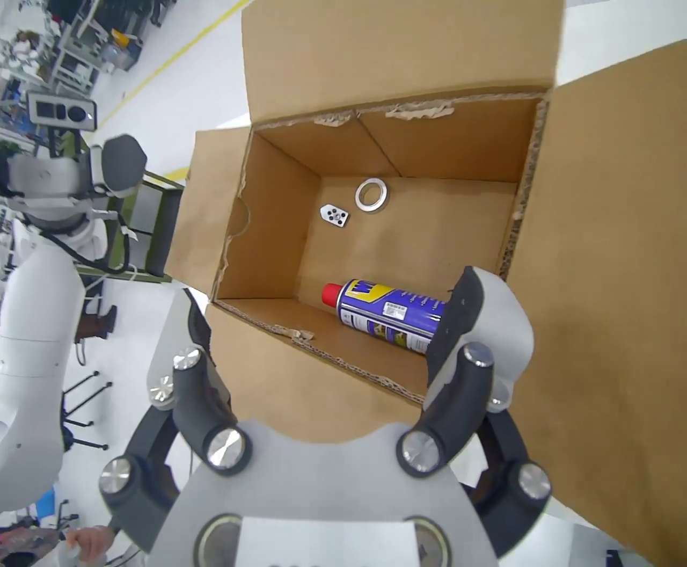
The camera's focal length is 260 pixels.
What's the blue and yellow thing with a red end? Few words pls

WD-40 spray can

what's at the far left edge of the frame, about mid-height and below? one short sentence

It's a white robot arm.

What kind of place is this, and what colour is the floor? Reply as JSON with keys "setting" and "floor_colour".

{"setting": "lab or workshop", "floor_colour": "white"}

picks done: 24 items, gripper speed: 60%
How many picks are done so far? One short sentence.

24 items have been picked so far.

What distance separates the can at 393,313 from the camera? I need it in cm. Return JSON.

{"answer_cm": 28.3}

